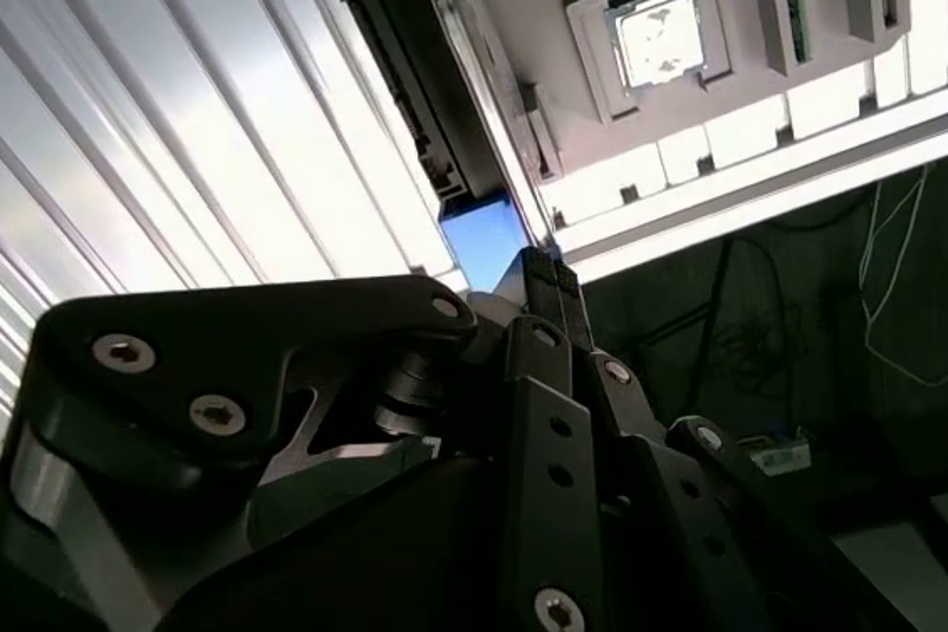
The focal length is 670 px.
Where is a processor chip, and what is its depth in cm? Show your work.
Pixel: (655, 29)
Endpoints: (614, 48), (699, 26)
Span in pixels = sqrt((699 - 614)^2 + (48 - 26)^2) = 88 px
Real span ≈ 3.6 cm
Distance from the camera = focal length * real span / span in pixels = 670 * 3.6 / 88 = 27.4 cm
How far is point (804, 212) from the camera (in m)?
1.254
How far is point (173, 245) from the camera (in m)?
0.354
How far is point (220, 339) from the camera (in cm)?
8.2
